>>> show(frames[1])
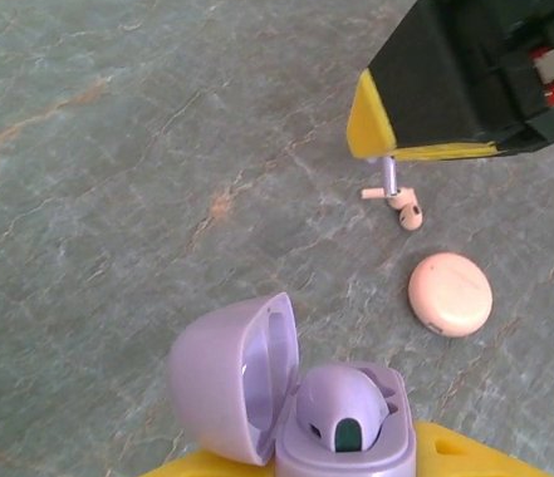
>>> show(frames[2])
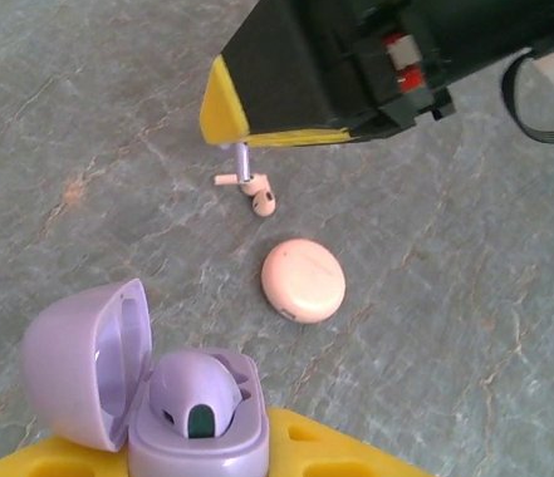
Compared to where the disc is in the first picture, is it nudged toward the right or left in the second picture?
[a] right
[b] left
b
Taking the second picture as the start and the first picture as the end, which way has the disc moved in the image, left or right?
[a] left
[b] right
b
